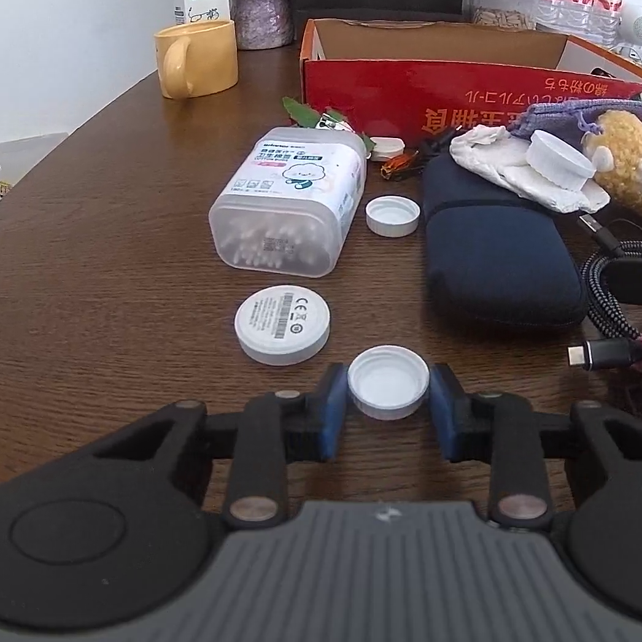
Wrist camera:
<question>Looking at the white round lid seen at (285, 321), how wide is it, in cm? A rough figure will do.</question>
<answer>4 cm.</answer>
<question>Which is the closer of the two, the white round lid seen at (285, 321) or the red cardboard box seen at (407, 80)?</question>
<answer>The white round lid.</answer>
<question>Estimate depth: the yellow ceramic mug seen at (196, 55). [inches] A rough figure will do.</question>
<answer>17 in.</answer>
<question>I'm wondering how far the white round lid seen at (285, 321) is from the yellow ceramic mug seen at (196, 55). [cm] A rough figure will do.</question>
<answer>38 cm.</answer>
